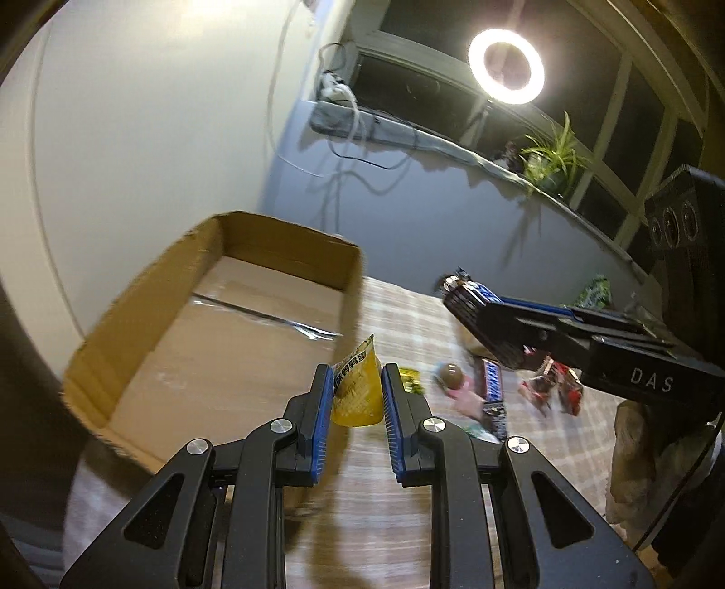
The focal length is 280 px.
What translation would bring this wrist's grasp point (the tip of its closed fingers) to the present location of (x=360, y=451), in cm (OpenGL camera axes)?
(0.3, -7.9, -5.9)

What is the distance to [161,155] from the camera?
0.564ft

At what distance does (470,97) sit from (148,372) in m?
1.588

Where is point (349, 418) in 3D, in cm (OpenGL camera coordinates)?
(-0.3, -4.8, -10.7)

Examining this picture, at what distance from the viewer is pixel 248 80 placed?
10.28 inches

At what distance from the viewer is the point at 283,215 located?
28.18 inches

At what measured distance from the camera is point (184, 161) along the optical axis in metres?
0.212

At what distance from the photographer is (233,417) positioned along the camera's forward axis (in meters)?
0.176

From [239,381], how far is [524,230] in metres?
0.839

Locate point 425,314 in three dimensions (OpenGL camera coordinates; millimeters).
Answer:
(86, -16, -342)

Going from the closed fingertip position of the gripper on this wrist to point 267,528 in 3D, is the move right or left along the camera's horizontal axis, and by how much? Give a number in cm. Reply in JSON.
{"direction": "left", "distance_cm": 1.9}

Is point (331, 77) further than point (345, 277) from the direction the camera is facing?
Yes

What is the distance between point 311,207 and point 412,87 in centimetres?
97.1

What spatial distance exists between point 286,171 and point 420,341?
56.2cm

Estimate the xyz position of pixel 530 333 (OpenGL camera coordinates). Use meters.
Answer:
(0.083, -0.015, -0.114)

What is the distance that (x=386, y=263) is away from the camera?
31.40 inches

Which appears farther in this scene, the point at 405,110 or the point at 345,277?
the point at 405,110

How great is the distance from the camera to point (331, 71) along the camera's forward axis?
2.054 feet

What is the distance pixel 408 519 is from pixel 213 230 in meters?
0.323

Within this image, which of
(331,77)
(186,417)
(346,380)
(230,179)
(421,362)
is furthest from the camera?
(331,77)

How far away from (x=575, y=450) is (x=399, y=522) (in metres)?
0.253

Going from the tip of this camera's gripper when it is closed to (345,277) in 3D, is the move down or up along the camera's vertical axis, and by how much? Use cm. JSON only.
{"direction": "up", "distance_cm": 6.1}

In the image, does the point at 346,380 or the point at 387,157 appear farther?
the point at 387,157

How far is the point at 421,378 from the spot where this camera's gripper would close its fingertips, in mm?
152

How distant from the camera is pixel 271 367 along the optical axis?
0.724 feet

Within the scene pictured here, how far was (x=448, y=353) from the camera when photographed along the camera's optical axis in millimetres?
302

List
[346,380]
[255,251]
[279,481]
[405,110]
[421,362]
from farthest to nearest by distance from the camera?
[405,110], [255,251], [421,362], [346,380], [279,481]
